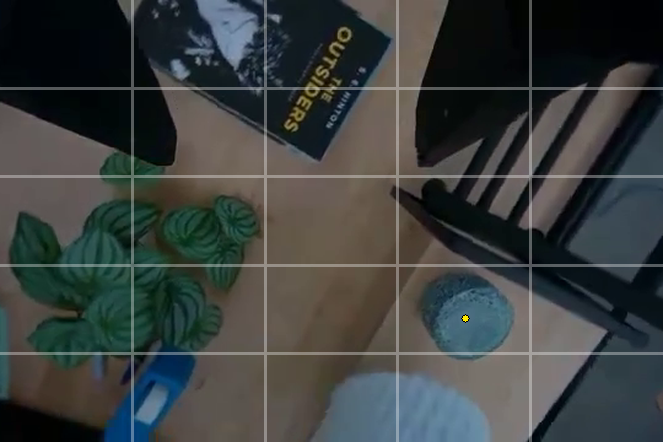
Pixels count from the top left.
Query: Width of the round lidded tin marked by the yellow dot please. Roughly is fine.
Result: 66 millimeters
